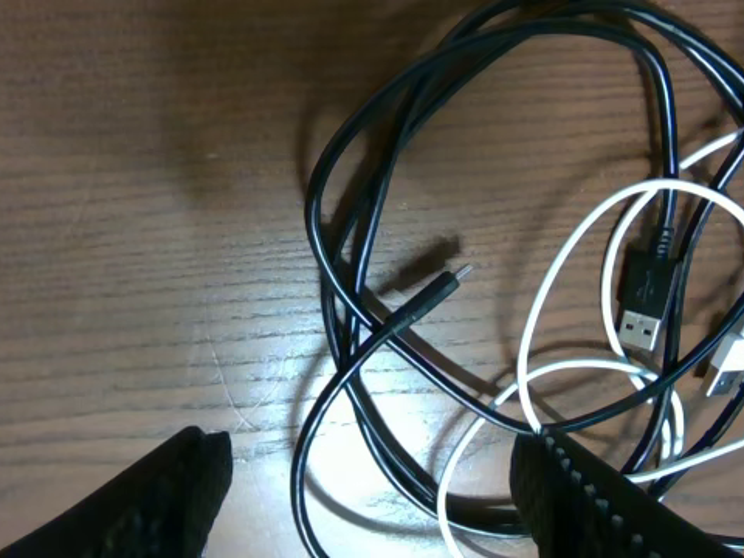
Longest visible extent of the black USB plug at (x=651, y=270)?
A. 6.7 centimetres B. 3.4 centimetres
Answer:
B. 3.4 centimetres
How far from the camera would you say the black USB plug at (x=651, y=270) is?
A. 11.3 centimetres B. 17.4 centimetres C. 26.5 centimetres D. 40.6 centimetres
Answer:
B. 17.4 centimetres
